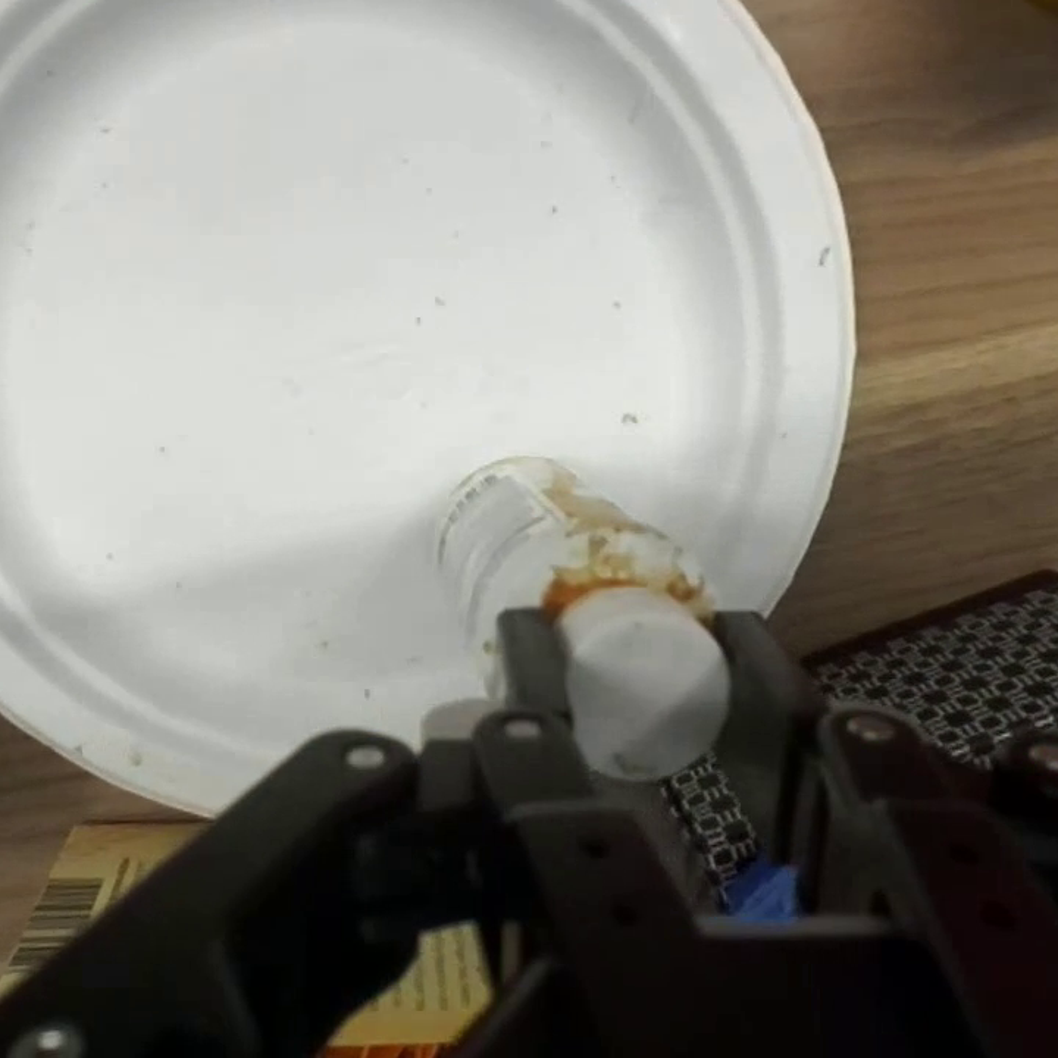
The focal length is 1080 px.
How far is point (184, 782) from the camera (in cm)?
25.2
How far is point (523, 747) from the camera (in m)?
0.123
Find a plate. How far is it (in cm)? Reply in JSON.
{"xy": [275, 254], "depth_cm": 23.8}
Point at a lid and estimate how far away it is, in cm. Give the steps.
Location: (647, 666)
Edges: (636, 588), (658, 778)
Size in the image = √((658 - 636)² + (778 - 588)²) = 191 px
Actual size ≈ 2.8 cm
Depth = focal length · actual size / size in the image = 1080 · 2.8 / 191 = 15.8 cm
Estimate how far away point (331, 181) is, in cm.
23.5
